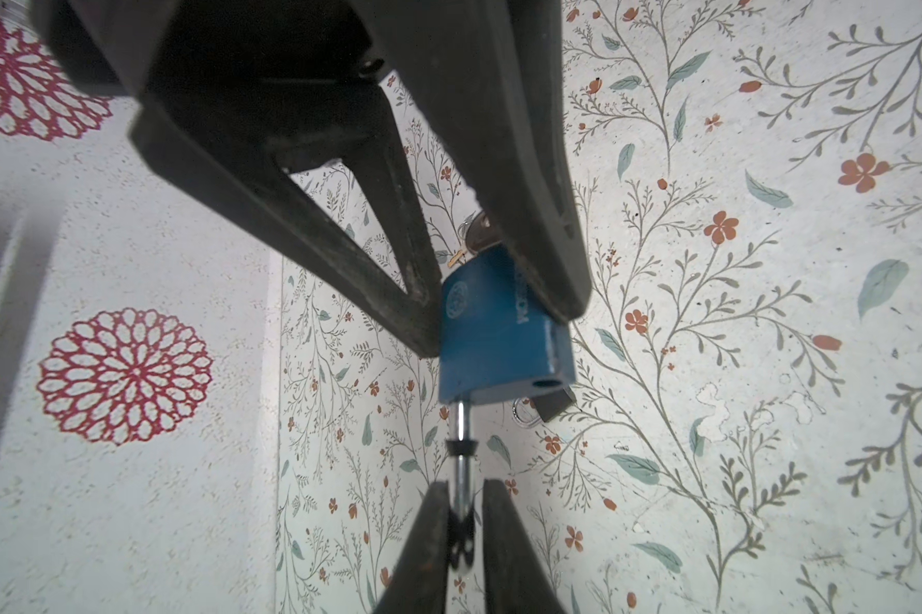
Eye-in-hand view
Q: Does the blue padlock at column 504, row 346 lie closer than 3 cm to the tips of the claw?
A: No
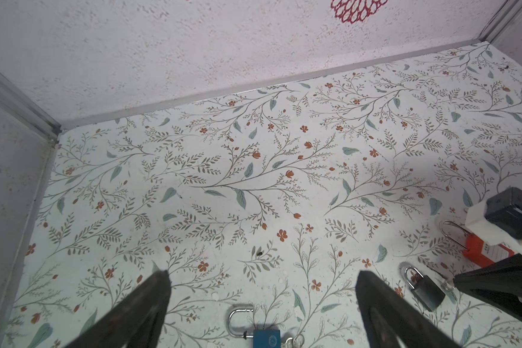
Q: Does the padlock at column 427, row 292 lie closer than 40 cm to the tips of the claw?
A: Yes
